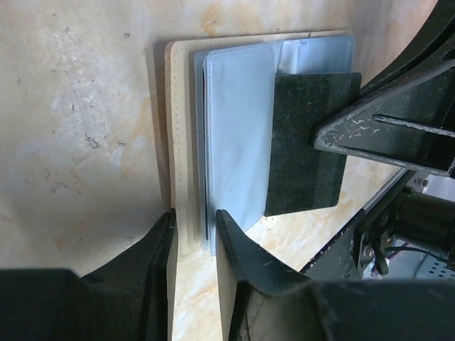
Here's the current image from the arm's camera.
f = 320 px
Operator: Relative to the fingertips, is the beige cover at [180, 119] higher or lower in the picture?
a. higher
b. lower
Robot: a.
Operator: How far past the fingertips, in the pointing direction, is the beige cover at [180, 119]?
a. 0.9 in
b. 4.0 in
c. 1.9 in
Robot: a.
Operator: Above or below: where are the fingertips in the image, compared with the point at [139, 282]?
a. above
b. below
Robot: a.
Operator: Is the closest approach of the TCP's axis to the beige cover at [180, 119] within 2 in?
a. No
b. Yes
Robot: b.
